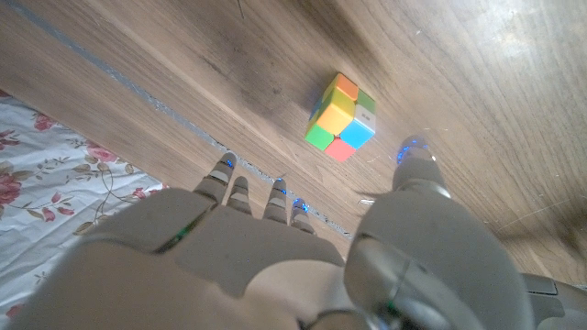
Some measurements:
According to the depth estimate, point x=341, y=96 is 183 mm from the camera.
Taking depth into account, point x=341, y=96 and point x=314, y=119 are 33 mm apart.
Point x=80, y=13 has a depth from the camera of 227 mm.
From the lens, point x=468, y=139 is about 217 mm away.
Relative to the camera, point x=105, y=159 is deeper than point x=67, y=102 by 98 mm.
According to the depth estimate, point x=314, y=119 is 201 mm from the camera.
